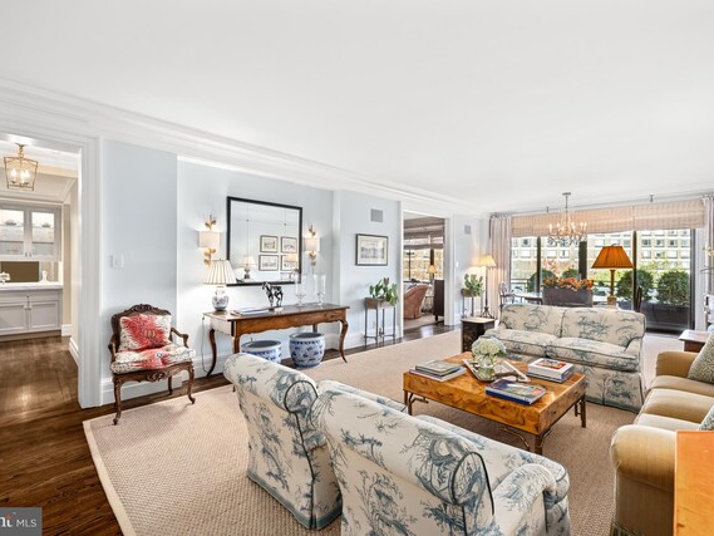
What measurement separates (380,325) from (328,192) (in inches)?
95.4

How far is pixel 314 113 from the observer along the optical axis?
3290 millimetres

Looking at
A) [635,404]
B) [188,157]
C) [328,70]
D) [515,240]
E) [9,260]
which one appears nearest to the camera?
[328,70]

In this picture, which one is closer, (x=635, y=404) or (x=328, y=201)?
(x=635, y=404)

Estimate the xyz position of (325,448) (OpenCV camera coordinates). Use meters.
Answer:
(-0.15, 0.85, 1.70)

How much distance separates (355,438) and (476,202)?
738cm

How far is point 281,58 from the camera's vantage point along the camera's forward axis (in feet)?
7.95

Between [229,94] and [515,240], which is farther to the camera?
[515,240]

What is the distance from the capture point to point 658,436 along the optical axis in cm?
153

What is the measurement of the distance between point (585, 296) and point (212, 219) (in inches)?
229

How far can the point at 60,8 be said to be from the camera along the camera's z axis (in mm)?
1963

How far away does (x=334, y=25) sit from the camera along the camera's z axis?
2.09m

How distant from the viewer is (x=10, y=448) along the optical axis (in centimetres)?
254

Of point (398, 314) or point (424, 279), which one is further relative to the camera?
point (424, 279)

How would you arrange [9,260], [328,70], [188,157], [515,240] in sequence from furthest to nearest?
1. [515,240]
2. [9,260]
3. [188,157]
4. [328,70]

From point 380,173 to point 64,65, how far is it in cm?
379

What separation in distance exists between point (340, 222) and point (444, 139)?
2.10 meters

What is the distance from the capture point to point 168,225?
12.4 ft

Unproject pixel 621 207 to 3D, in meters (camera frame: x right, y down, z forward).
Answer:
(5.02, -1.14, 6.85)

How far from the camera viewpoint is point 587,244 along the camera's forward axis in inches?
298

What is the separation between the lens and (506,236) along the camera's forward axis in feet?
27.7

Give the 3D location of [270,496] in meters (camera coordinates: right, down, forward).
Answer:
(-0.49, 1.29, 2.04)

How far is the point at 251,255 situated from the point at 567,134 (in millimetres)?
3876
